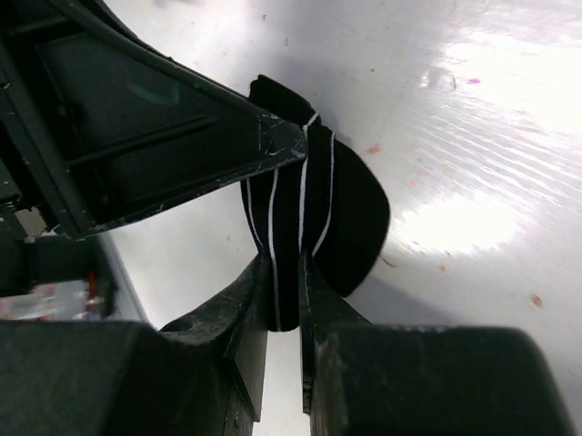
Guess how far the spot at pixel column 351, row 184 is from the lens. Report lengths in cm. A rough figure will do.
14
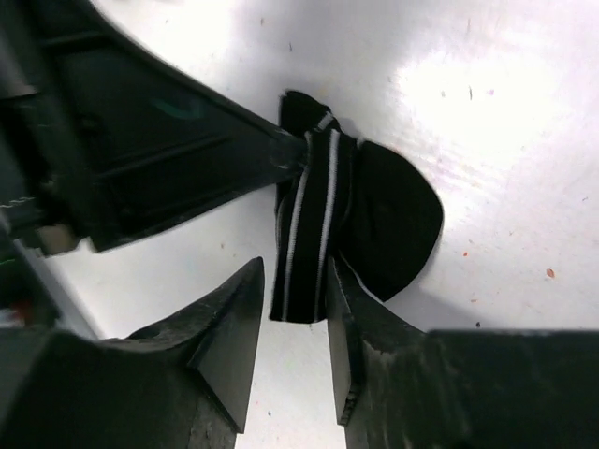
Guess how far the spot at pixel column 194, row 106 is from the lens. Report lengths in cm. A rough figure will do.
13
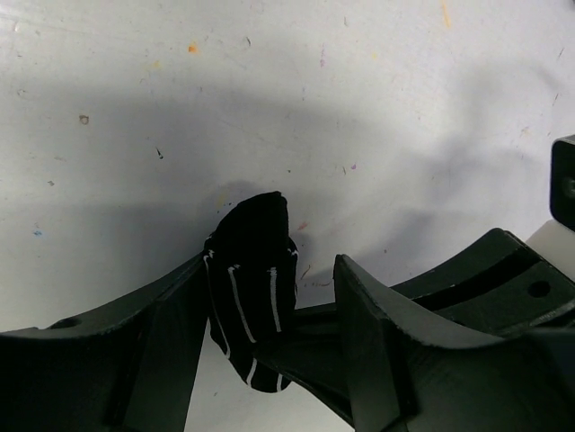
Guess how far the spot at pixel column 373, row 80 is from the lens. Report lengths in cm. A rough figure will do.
17
